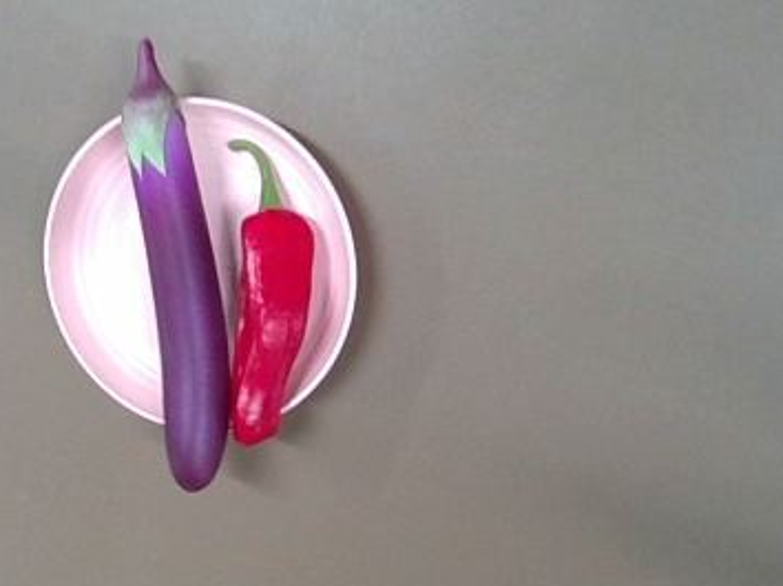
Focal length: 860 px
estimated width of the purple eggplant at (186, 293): 36 mm
